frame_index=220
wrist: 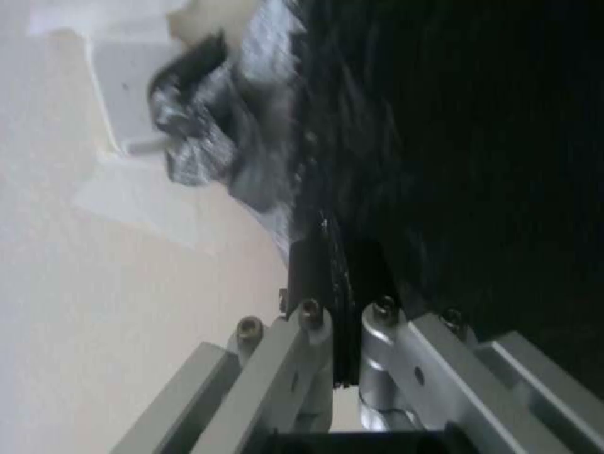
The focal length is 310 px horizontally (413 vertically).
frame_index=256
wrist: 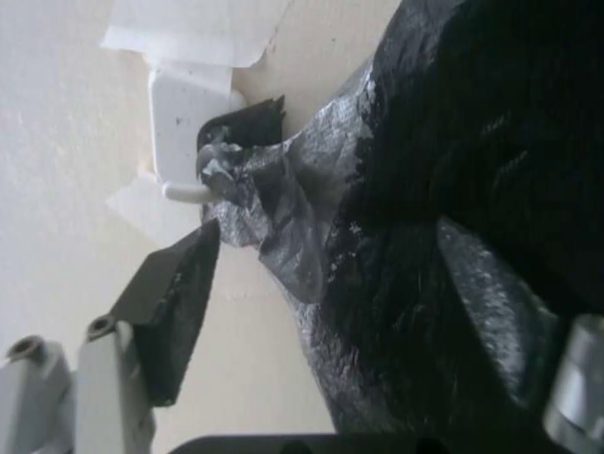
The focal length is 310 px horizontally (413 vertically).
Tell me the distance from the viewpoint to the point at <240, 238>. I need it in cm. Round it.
Approximately 15 cm

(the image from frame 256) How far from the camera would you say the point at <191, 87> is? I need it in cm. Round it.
Approximately 16 cm

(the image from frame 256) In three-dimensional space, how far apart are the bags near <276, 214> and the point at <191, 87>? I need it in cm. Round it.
Approximately 7 cm

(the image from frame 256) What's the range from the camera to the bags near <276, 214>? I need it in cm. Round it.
Approximately 14 cm

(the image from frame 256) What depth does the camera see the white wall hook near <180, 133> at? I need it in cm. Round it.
Approximately 16 cm

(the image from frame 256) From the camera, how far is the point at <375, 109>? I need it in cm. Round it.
Approximately 12 cm

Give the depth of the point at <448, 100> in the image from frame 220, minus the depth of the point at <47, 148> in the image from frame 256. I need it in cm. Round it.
-7 cm

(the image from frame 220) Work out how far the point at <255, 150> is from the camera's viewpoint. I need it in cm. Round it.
Approximately 14 cm

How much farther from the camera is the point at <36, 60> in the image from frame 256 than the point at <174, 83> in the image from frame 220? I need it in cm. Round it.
4 cm

